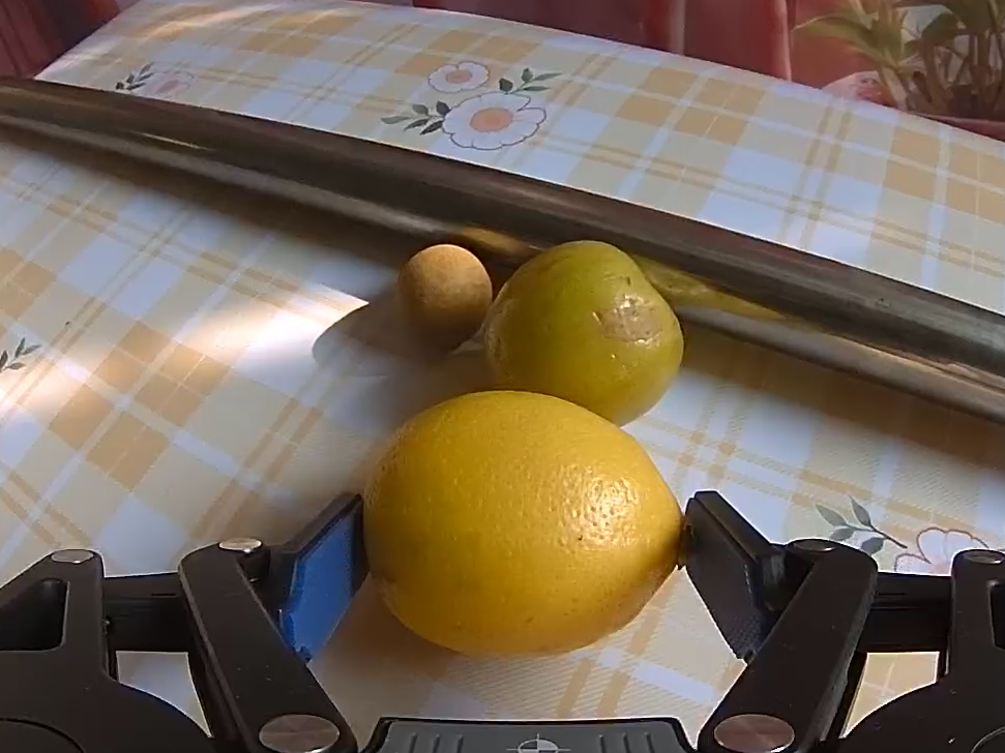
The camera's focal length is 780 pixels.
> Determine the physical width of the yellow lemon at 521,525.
5.5 cm
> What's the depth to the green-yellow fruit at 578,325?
17.2 cm
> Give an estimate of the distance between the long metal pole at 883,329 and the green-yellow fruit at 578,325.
7.8 cm
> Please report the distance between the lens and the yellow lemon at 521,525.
12.9 cm
